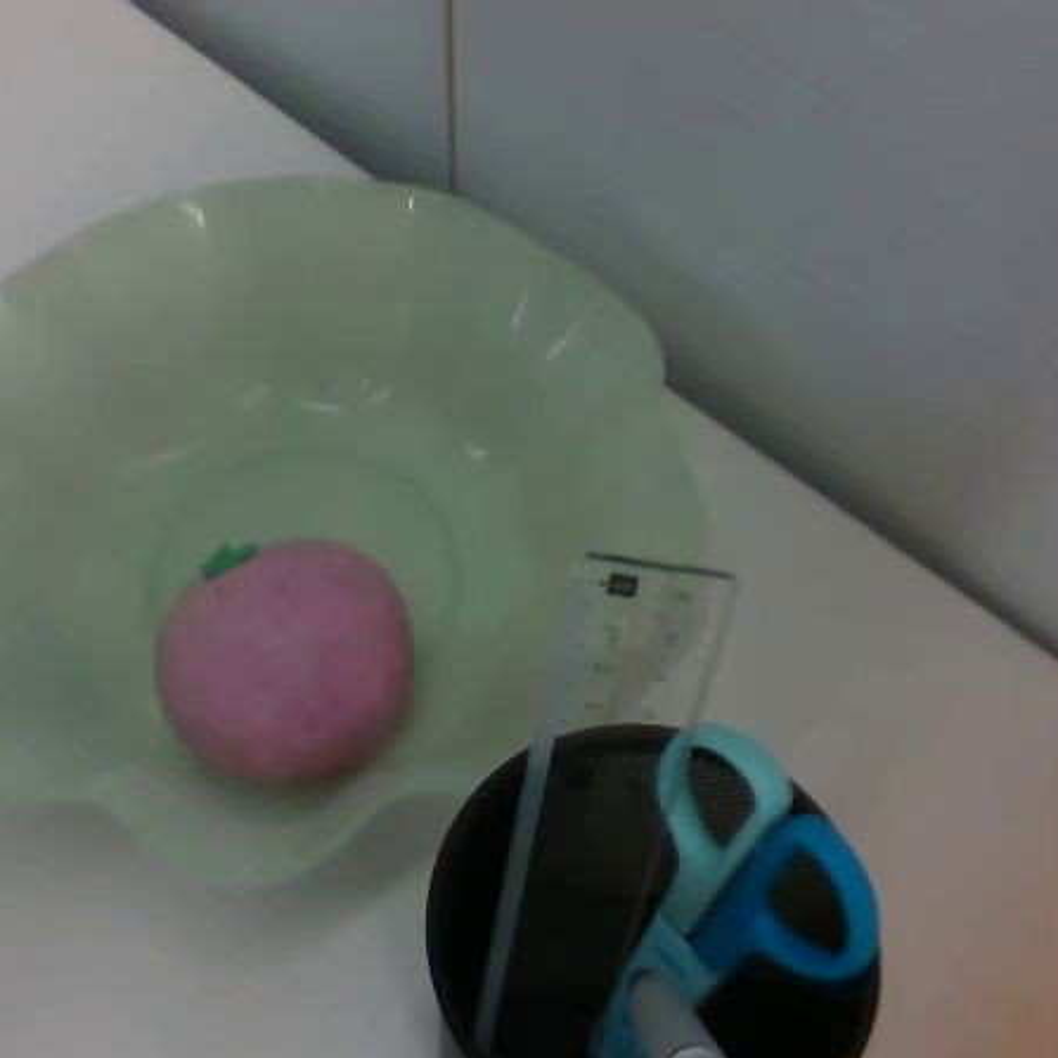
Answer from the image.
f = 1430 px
How wide is the pink peach from the gripper's point of view?
6.6 cm
If I'm looking through this camera, how far away is the pale green fruit plate?
40.5 cm
Depth reading at the pink peach?
34.7 cm
